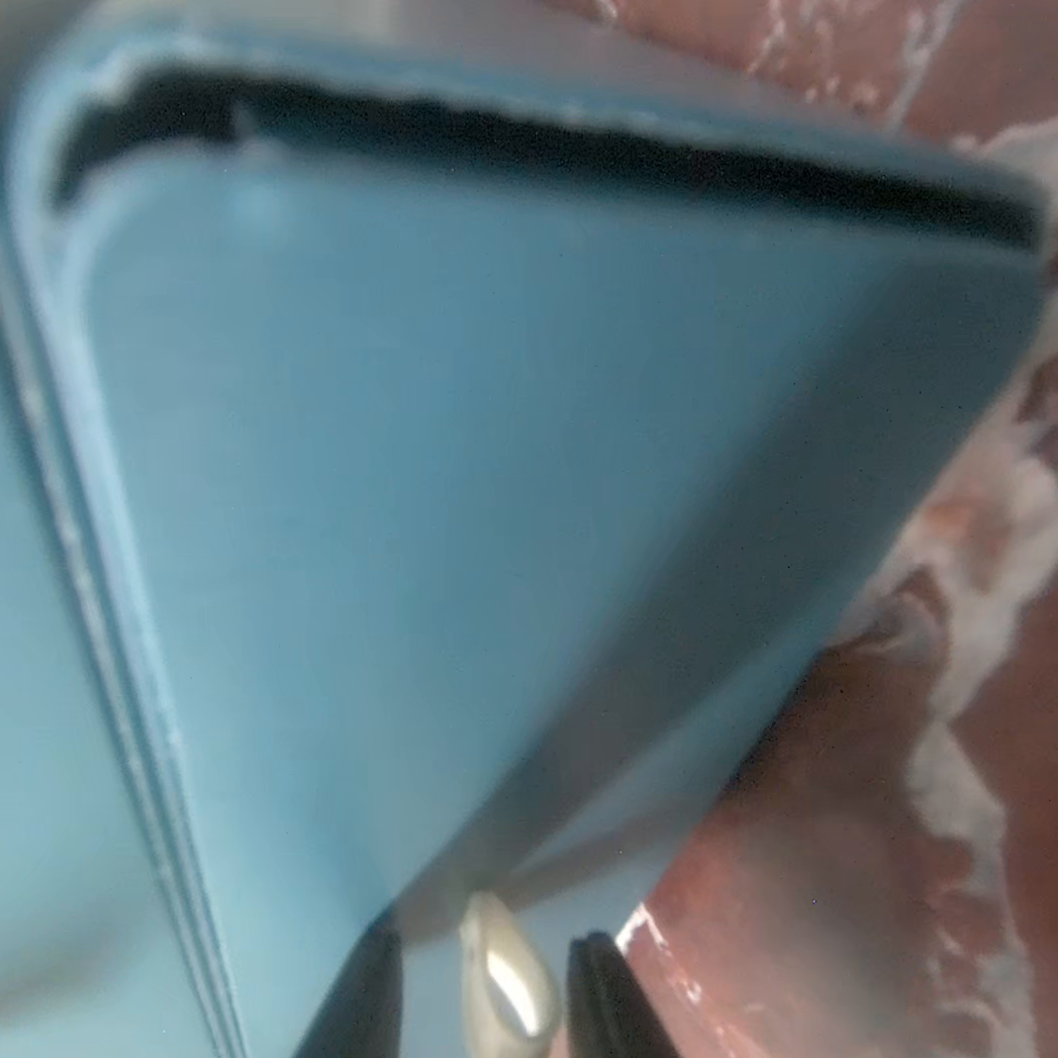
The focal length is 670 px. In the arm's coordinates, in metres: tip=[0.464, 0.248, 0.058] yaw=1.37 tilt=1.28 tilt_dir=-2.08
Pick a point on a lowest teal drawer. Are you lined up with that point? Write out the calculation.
Lowest teal drawer: at (472, 516)
Where the gripper would land, going straight down: (481, 964)
Gap right in the picture ≈ 0.031 m
Gap up in the picture ≈ 0.062 m
Picture right, in the arm's axes = (cos(yaw), sin(yaw)) = (cos(1.37), sin(1.37)) = (0.199, 0.980)
Picture up, in the arm's axes = (-sin(yaw), cos(yaw)) = (-0.980, 0.199)
Move = gap right × picture right + gap up × picture up = 0.031 × (0.199, 0.980) + 0.062 × (-0.980, 0.199) = (-0.055, 0.043) m
Target = tip + move = (0.464, 0.248) + (-0.055, 0.043) = (0.409, 0.291) m
Distance to move = √((-0.055)² + 0.043²) = 0.070 m
Lined up (within 0.02 m)? 0.070 ≥ 0.02, so no
